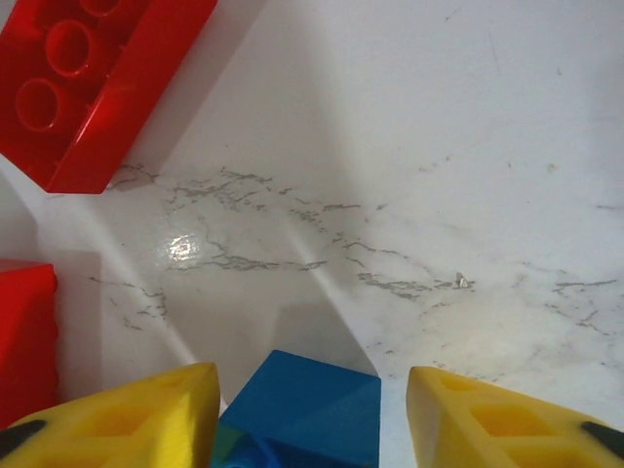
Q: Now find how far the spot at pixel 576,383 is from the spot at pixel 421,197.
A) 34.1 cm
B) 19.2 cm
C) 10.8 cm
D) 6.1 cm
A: D
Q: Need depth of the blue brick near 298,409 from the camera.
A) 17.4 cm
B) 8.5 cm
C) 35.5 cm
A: B
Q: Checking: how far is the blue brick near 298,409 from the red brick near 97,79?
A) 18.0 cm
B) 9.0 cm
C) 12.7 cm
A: B
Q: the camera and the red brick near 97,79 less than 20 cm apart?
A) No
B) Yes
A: B
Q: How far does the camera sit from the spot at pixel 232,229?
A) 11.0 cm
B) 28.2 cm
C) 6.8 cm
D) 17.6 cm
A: A
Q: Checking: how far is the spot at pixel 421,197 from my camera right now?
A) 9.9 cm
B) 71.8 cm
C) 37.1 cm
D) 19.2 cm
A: A
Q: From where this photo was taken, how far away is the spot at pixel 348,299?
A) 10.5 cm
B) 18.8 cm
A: A
